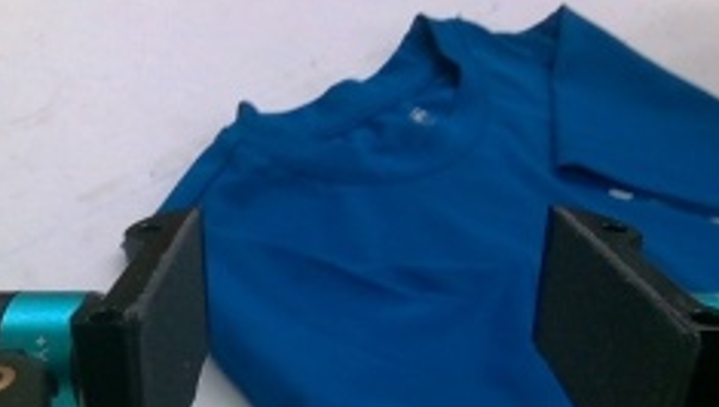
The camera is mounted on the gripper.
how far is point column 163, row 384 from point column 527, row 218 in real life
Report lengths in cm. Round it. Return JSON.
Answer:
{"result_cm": 20}
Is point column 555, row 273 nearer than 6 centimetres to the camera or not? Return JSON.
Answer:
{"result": false}
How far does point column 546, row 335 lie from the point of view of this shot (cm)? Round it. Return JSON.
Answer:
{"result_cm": 11}
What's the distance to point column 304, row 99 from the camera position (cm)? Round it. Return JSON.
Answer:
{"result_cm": 30}
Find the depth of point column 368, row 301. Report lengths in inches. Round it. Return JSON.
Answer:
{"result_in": 8}
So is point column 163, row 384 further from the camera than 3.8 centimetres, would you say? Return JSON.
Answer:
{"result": true}
